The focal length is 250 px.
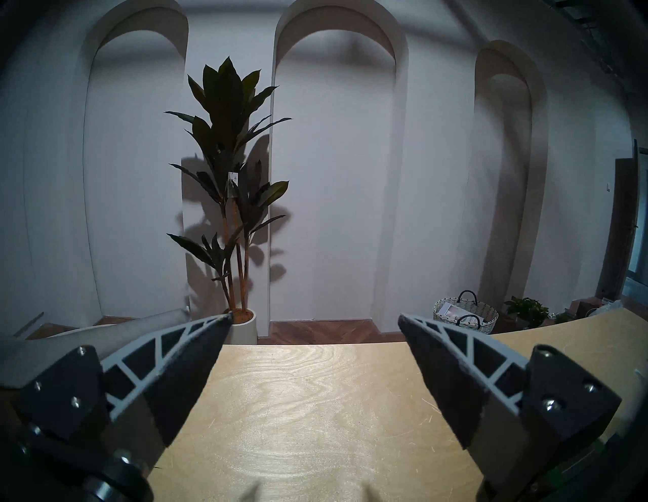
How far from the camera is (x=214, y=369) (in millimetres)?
306

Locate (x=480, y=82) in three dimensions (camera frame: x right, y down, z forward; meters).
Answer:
(1.224, -1.273, 1.604)

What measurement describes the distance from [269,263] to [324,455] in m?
1.556

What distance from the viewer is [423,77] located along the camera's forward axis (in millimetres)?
1365

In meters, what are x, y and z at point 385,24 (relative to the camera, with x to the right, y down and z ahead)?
(0.427, -1.459, 1.361)

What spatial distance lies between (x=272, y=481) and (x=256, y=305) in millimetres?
1457

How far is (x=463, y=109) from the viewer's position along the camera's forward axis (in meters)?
1.445

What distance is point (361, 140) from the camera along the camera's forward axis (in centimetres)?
159.2

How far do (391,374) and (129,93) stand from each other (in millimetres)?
1985

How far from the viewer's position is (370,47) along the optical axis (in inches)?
57.04

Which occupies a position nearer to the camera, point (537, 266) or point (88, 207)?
point (88, 207)

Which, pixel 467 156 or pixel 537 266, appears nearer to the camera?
pixel 467 156

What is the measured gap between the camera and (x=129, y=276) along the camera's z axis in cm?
157.8

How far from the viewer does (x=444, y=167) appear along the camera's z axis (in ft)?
5.001

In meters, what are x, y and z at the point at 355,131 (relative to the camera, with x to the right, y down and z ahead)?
(0.237, -0.777, 1.575)

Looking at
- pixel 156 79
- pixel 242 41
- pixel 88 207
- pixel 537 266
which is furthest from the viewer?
pixel 537 266

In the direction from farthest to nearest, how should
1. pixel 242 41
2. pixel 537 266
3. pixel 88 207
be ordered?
pixel 537 266, pixel 88 207, pixel 242 41

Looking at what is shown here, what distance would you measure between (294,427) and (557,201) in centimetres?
254.7

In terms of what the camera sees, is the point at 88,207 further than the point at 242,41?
Yes

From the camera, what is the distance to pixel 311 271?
1783 millimetres

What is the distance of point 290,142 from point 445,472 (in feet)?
5.428

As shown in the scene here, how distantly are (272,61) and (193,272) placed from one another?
4.284 ft

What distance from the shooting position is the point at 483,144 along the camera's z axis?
172.4 centimetres
